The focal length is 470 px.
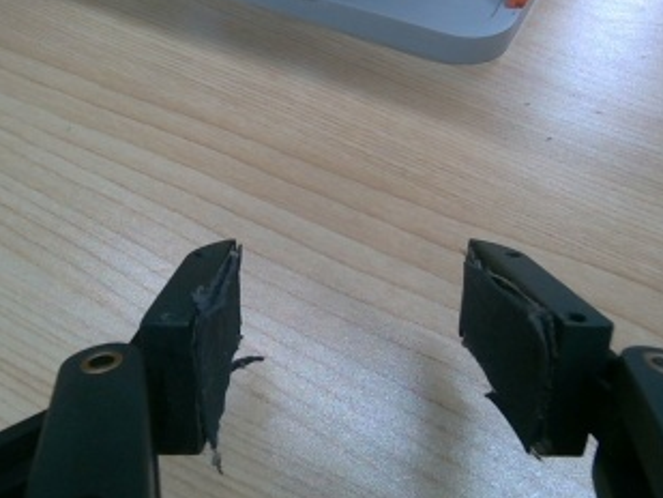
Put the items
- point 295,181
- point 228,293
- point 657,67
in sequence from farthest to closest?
point 657,67
point 295,181
point 228,293

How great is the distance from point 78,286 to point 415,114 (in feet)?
0.423

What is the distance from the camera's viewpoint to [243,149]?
0.165 m

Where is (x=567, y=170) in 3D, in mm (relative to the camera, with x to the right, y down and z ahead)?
(80, -26, 161)

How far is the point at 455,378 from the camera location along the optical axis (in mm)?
121

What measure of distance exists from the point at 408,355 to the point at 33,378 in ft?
0.325

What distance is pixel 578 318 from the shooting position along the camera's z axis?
71mm

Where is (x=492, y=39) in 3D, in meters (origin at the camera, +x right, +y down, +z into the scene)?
(0.063, -0.083, 0.186)

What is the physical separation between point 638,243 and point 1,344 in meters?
0.187

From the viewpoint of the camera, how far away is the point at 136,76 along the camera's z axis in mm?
187

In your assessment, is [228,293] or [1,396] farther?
[1,396]

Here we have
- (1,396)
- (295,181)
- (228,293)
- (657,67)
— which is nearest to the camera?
(228,293)

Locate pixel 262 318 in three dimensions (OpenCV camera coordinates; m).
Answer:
(-0.019, 0.019, 0.130)

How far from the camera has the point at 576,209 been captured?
151mm

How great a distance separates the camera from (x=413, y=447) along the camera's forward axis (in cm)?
11.2

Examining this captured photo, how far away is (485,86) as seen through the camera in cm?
18.4

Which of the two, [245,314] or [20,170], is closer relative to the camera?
[245,314]

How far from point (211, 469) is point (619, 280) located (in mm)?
123

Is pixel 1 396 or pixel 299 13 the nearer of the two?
pixel 1 396

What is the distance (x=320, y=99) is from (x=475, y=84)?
2.41 inches

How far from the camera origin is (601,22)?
0.684ft

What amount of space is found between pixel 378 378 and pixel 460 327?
0.025m

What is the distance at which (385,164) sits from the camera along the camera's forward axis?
16.2 centimetres
